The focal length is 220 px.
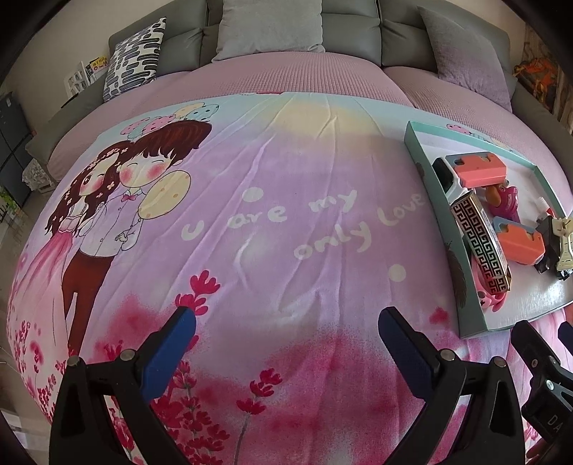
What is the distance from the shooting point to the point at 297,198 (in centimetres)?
18.4

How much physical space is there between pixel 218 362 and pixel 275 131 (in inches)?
9.50

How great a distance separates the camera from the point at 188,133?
255 millimetres

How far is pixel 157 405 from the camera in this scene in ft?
0.329

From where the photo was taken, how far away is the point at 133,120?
34.0 centimetres

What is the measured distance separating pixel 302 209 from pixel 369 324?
0.102 meters

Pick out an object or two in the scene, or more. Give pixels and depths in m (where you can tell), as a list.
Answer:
- shallow teal tray (422, 157): 0.171 m
- blanket (272, 221): 0.174 m
- gold harmonica (480, 246)
- patterned pillow (136, 57)

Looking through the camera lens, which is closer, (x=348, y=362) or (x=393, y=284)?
(x=348, y=362)

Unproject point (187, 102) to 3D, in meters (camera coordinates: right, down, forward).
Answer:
(-0.205, -0.301, 0.353)

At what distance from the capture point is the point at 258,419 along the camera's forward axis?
99 millimetres

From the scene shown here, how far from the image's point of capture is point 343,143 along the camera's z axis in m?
0.220

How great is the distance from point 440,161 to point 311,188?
0.419ft

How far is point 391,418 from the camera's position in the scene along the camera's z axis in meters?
0.091

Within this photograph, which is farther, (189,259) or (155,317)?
(189,259)

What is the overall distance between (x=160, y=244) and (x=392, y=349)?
0.613 feet

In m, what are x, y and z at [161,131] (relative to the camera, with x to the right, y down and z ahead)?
(-0.196, -0.183, 0.273)

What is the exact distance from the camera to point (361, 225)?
16.6 centimetres

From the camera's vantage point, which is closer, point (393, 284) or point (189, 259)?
point (393, 284)
